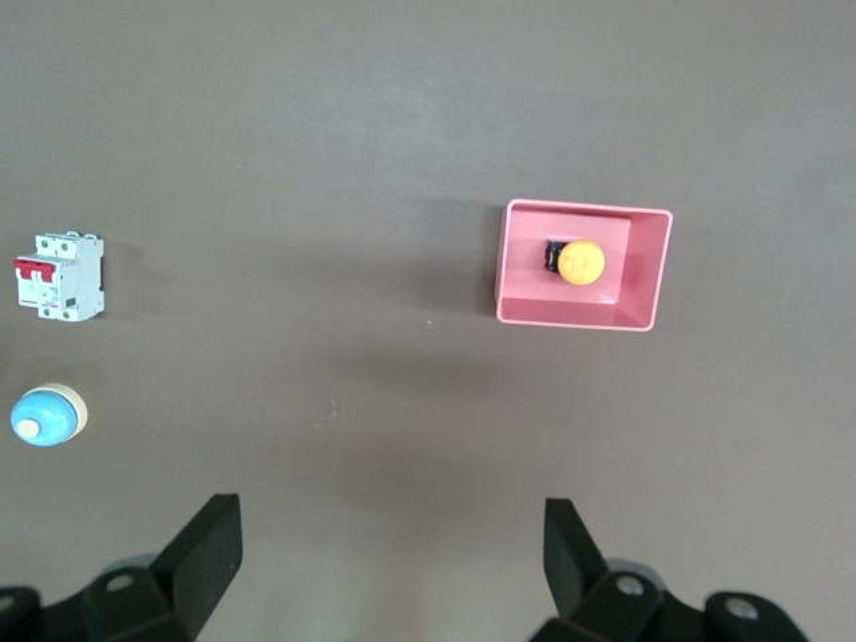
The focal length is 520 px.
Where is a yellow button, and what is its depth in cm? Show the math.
Position in the image: (581, 257)
Endpoints: (558, 262), (603, 262)
Size in the image = 603 - 558 = 45 px
True size ≈ 3.9 cm
Depth = focal length * true size / size in the image = 520 * 3.9 / 45 = 45.1 cm
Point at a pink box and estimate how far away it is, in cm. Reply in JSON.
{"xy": [532, 297], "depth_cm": 52.8}
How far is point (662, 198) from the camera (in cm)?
50.8
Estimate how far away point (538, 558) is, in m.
0.61
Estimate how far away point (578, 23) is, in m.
0.47
